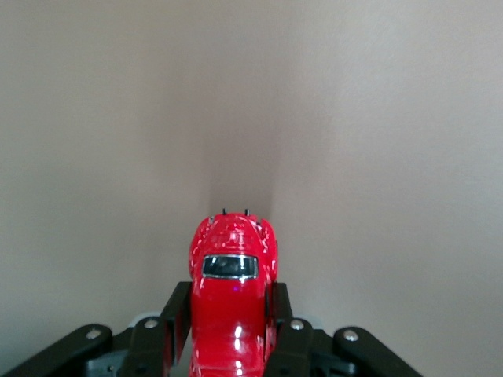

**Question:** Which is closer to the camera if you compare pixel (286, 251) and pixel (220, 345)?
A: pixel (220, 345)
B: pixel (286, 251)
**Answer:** A

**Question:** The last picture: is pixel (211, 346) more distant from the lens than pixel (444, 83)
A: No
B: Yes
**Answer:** A

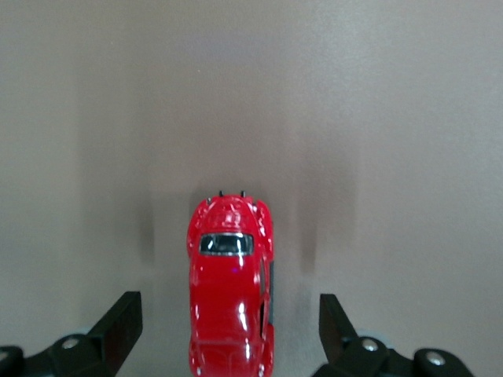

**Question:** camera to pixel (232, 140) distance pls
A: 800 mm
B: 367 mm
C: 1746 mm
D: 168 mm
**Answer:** D

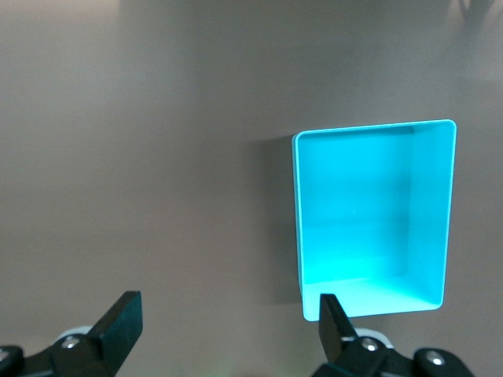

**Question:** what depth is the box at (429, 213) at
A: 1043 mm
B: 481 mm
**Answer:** B

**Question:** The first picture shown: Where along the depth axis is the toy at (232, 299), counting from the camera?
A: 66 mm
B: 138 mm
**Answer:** B

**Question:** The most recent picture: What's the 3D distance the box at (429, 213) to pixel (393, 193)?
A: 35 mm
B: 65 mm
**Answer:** B

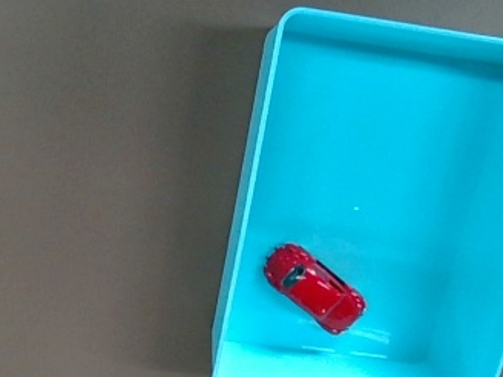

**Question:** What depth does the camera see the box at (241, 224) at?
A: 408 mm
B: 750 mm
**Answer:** A

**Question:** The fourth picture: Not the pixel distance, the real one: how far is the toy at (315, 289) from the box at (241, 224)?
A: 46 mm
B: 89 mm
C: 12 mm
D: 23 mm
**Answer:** B

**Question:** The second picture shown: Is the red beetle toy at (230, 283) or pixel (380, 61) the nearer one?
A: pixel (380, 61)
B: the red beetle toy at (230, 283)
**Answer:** B

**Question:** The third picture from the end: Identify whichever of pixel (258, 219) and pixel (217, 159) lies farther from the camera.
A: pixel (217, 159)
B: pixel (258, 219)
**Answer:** A

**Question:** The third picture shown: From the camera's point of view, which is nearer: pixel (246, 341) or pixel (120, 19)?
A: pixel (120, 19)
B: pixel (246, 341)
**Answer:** A

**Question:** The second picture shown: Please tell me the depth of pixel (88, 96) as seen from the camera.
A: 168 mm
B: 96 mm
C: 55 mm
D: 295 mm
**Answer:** A

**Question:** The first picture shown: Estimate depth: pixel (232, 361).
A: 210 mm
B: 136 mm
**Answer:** B

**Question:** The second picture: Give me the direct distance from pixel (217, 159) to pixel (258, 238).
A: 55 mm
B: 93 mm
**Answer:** A

